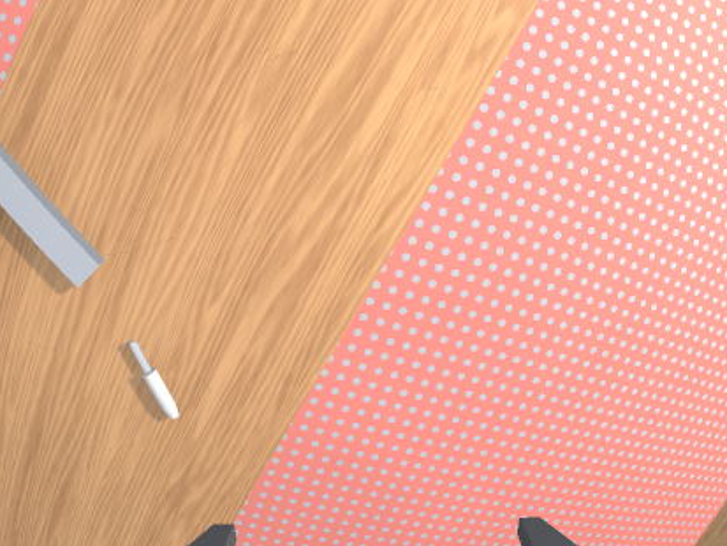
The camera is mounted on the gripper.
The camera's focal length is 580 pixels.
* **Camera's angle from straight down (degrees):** 20
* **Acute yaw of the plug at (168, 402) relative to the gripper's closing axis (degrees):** 72
